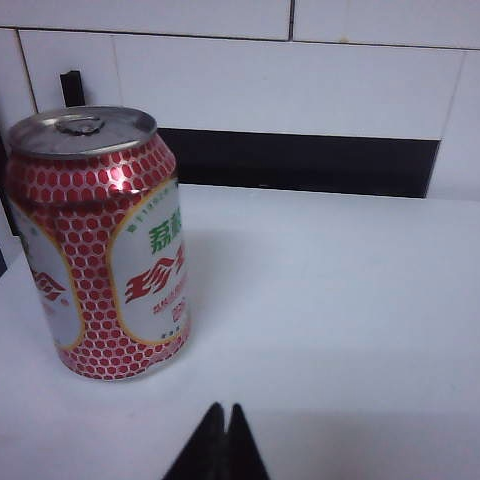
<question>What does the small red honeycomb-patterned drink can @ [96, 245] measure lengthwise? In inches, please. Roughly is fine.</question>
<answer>Roughly 5 in</answer>
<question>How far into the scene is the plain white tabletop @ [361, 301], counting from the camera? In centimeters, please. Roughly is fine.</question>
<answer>Roughly 27 cm</answer>
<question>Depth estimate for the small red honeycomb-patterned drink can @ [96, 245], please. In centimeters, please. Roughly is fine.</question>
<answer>Roughly 17 cm</answer>
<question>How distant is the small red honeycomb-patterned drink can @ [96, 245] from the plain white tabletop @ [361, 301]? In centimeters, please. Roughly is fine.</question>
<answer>Roughly 16 cm</answer>
